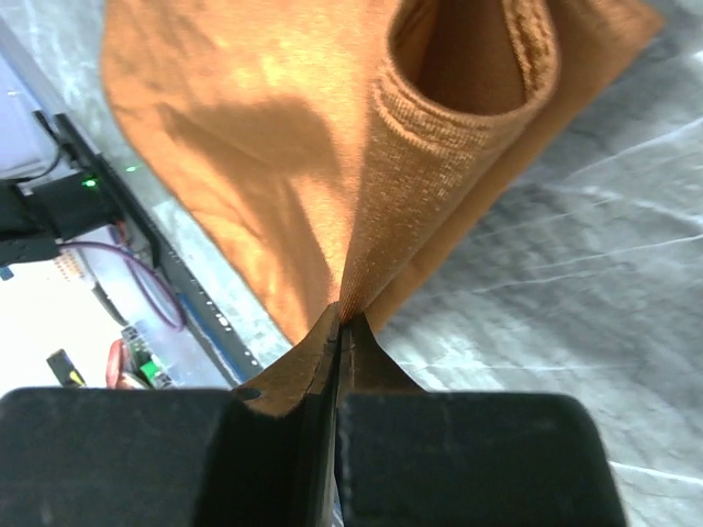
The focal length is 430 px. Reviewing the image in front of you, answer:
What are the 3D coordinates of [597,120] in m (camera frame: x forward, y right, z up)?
(0.106, 0.059, 0.035)

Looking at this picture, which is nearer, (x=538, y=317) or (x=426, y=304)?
(x=538, y=317)

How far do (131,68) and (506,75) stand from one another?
24.1 centimetres

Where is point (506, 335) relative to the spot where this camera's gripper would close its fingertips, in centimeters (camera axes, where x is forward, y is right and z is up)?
(1.1, 6.0, -0.9)

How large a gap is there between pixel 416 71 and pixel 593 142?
0.169ft

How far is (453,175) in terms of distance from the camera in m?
0.114

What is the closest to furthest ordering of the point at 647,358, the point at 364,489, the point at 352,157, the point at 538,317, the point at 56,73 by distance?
the point at 364,489
the point at 647,358
the point at 538,317
the point at 352,157
the point at 56,73

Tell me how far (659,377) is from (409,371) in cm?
11.6

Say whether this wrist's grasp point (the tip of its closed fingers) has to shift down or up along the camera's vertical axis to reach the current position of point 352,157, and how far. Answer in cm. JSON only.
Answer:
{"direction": "up", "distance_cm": 5.9}

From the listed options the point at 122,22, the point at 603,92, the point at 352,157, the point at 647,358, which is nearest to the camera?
the point at 603,92

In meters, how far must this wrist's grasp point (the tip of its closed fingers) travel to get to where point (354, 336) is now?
0.039

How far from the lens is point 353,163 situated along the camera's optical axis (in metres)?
0.169

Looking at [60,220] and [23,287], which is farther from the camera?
[23,287]

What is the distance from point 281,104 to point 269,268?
11.0cm

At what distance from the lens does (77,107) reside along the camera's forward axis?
17.04 inches

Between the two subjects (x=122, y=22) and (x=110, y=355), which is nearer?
(x=122, y=22)

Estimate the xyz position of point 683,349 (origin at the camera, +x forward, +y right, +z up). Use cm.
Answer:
(11.7, 8.8, -2.4)

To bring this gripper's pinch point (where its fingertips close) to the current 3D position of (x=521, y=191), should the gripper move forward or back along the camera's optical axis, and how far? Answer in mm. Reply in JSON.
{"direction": "back", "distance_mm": 20}

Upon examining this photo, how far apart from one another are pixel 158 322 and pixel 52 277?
467mm

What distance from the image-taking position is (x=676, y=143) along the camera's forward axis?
3.81 inches

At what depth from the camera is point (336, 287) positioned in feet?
0.692

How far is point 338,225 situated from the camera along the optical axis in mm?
191

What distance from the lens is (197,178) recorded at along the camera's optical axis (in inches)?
10.51

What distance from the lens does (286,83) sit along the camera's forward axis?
17.5 cm

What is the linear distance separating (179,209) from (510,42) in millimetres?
310

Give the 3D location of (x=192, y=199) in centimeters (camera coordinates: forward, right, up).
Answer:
(28.0, -10.9, 4.0)

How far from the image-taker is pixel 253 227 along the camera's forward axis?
25.4 centimetres
